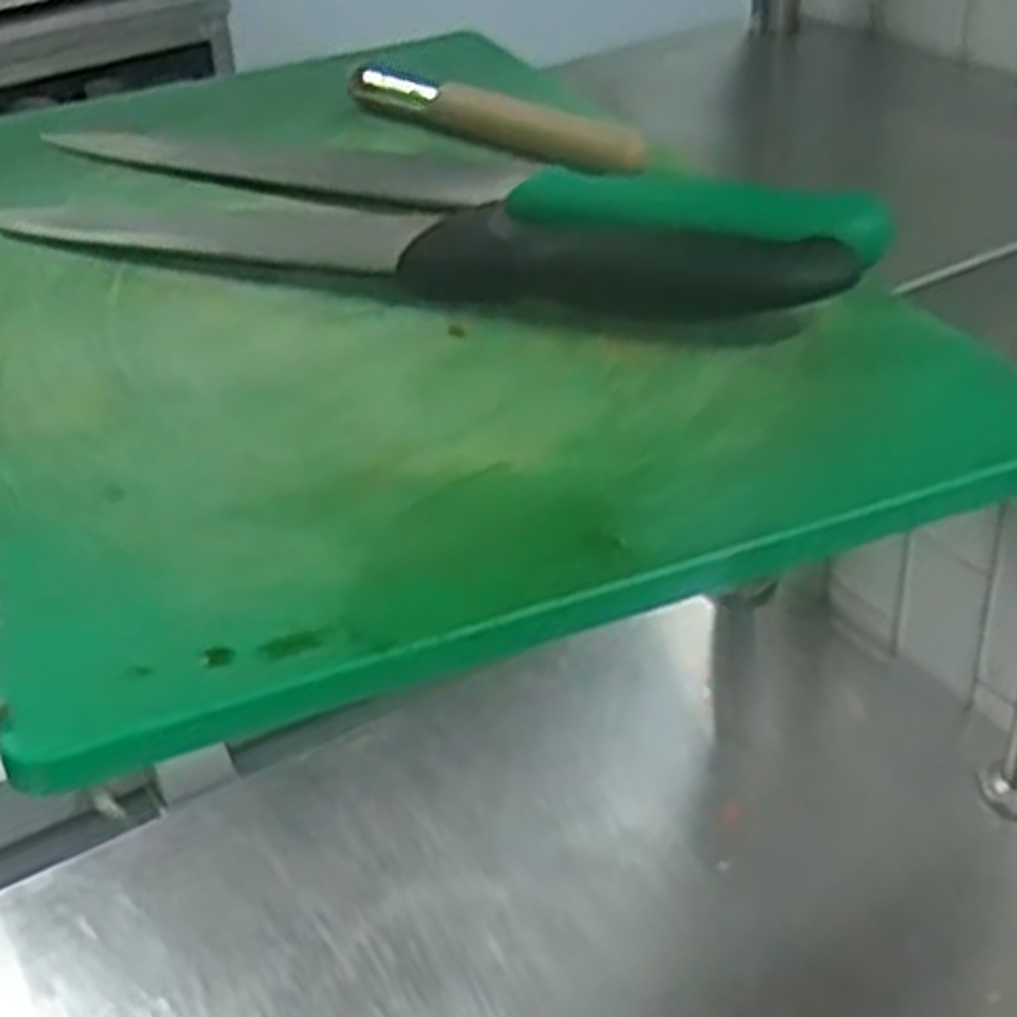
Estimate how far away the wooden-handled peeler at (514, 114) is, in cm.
61.7
